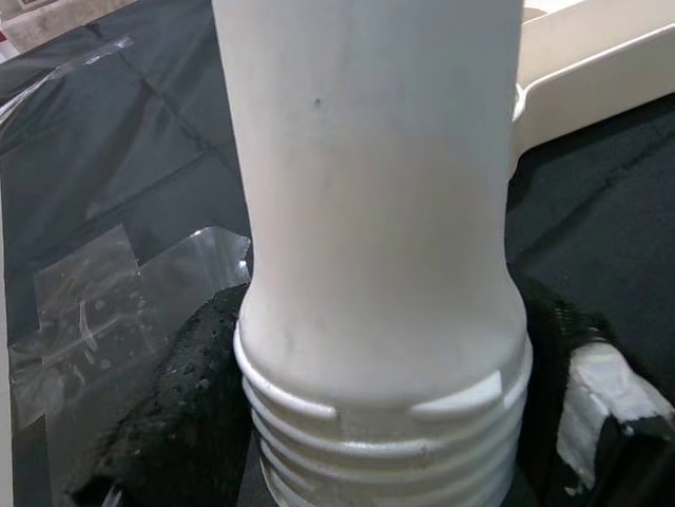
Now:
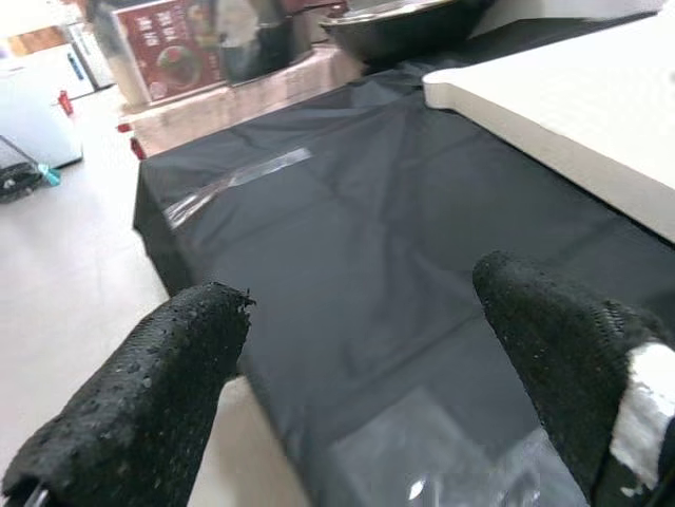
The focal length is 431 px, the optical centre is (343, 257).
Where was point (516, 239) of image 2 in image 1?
hidden
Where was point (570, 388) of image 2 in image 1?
on the gripper
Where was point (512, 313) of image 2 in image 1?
on the gripper
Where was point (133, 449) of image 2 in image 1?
on the gripper
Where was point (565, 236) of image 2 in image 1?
hidden
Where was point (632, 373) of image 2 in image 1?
on the gripper
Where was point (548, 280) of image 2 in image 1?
on the gripper
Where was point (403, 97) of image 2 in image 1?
out of view
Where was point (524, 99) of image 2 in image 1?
out of view
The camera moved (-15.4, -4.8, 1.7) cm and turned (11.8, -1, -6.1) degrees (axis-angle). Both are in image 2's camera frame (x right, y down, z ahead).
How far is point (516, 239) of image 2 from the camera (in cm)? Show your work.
In image 1: hidden, so can't triangulate
Depth ≈ 30.8 cm
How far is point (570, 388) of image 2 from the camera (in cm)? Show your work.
In image 1: it moves with the camera, so can't triangulate
Depth ≈ 7.1 cm
